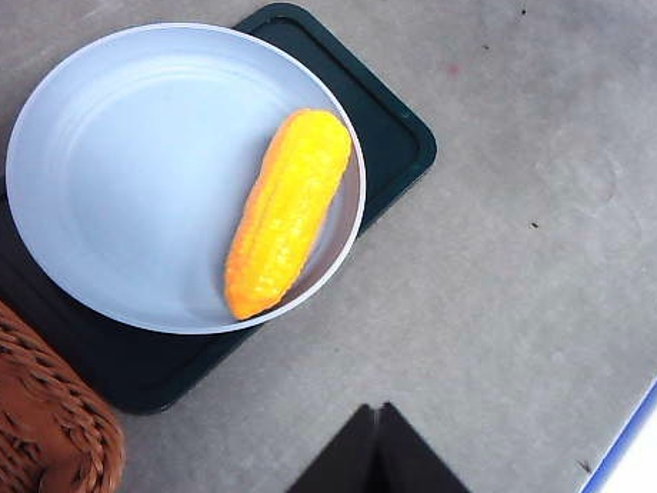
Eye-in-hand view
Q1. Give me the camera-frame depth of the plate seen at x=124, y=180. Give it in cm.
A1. Roughly 40.8 cm from the viewpoint.

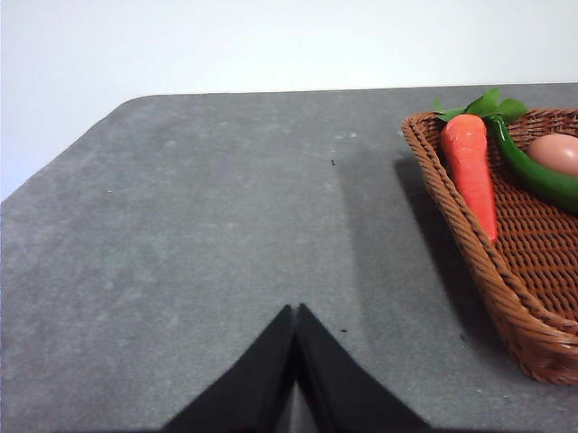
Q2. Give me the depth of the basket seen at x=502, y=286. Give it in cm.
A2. Roughly 20.2 cm from the viewpoint.

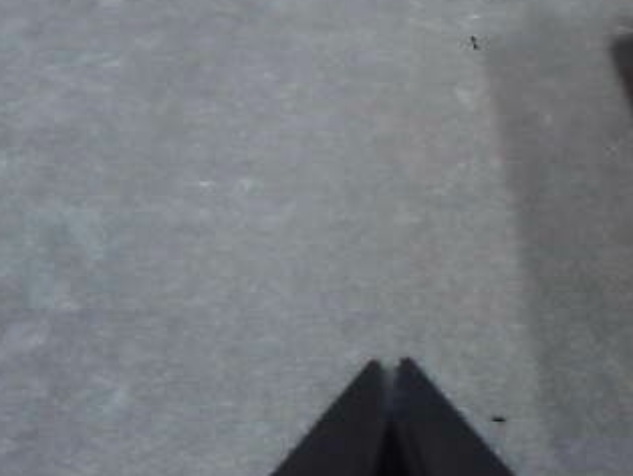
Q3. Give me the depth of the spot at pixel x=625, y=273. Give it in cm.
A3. Roughly 31.1 cm from the viewpoint.

